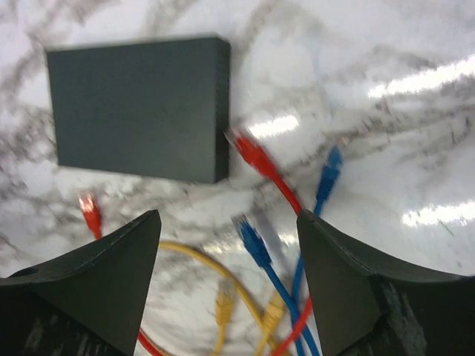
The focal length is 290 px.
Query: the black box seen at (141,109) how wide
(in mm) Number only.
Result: 95
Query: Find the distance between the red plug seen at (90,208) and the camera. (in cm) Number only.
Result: 28.6
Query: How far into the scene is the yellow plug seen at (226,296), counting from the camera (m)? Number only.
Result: 0.243
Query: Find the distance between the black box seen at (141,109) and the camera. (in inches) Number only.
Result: 8.4
